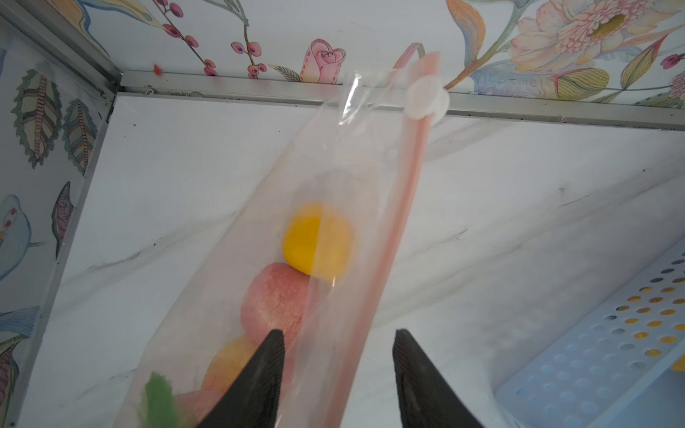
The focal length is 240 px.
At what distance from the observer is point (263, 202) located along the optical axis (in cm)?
24.8

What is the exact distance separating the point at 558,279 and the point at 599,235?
0.215ft

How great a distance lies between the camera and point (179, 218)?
0.243 meters

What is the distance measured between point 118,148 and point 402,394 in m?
0.339

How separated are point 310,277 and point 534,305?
213 millimetres

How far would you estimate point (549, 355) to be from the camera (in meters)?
0.208

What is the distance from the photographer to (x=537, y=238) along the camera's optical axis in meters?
0.242

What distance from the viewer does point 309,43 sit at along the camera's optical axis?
0.808 ft

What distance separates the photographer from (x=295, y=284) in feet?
0.608

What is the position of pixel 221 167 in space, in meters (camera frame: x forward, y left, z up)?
(0.257, 0.126, 0.042)

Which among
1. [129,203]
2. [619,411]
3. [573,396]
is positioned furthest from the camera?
[129,203]

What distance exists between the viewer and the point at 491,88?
283mm

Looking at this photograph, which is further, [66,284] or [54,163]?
[54,163]

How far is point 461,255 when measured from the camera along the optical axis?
0.237 meters

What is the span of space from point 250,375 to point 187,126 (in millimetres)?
278

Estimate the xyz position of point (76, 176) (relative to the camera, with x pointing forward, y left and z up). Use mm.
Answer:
(295, 323, 37)

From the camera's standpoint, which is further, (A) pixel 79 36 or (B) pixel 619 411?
(A) pixel 79 36
